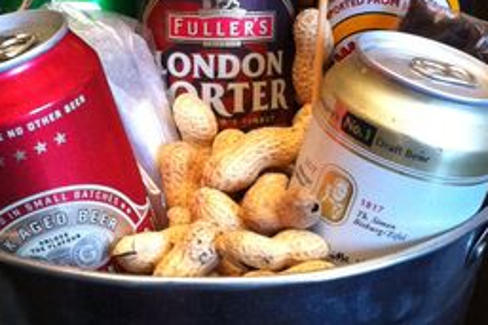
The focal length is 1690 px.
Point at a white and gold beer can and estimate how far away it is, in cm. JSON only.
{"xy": [401, 143], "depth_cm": 57.2}
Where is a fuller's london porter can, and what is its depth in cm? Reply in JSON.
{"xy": [217, 14], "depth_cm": 70.2}
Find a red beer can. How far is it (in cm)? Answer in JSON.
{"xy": [27, 139], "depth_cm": 58.2}
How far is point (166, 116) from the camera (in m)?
0.721
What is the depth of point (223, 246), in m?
0.597
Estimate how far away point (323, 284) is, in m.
0.531
